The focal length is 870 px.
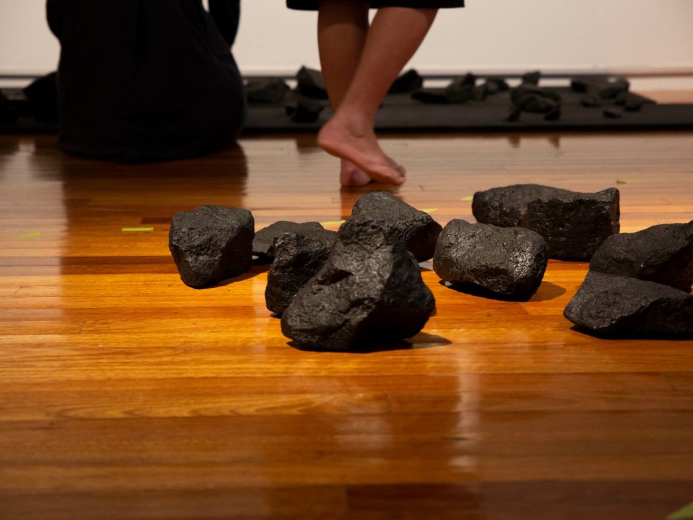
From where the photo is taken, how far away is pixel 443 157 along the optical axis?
8.71ft

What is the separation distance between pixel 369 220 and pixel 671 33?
13.0ft

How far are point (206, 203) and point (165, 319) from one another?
0.79 m

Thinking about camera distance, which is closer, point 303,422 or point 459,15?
point 303,422

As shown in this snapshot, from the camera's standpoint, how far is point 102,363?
3.83ft

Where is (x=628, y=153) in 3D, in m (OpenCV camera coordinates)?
(0.88, -0.33, 2.69)

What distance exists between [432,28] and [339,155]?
2.65 m

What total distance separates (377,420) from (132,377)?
335mm

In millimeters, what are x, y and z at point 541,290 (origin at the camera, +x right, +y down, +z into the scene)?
(330, 51, 1461)

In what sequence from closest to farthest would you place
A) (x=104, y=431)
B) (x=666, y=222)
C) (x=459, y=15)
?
(x=104, y=431), (x=666, y=222), (x=459, y=15)

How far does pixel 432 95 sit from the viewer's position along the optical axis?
3705 millimetres

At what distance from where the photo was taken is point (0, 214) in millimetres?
1975

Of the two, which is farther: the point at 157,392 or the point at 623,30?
the point at 623,30

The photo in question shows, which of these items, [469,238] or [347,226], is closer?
[347,226]

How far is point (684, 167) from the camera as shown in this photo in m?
2.45

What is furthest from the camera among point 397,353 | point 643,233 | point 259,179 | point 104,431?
point 259,179

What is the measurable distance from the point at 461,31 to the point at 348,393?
3.84 meters

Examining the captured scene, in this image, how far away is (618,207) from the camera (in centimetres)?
165

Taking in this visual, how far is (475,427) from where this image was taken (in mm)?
987

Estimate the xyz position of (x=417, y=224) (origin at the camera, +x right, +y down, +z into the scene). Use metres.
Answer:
(0.13, -0.06, 1.58)

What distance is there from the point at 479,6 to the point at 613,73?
804 mm

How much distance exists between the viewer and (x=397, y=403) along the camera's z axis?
1046mm

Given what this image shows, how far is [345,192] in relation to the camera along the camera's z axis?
222cm
